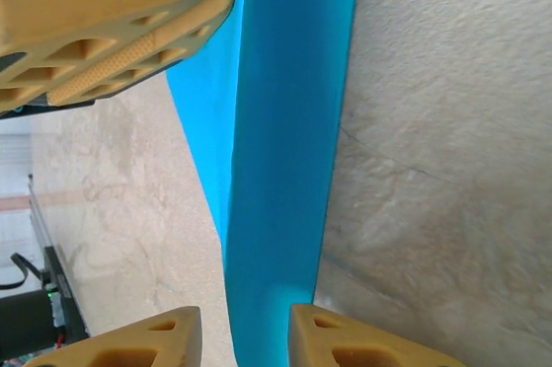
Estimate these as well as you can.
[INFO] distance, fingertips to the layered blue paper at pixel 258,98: 5.3 cm
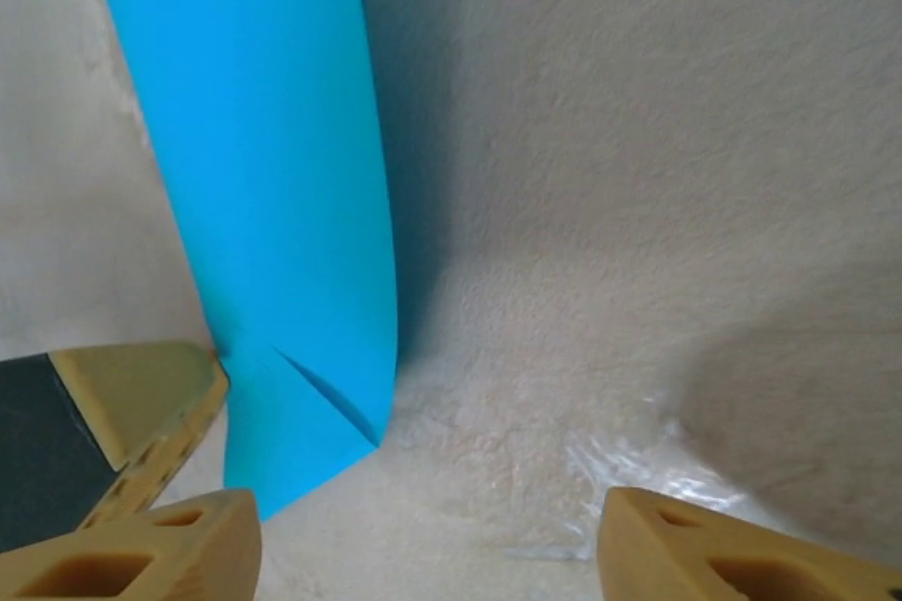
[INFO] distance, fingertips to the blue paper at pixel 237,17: 11.2 cm
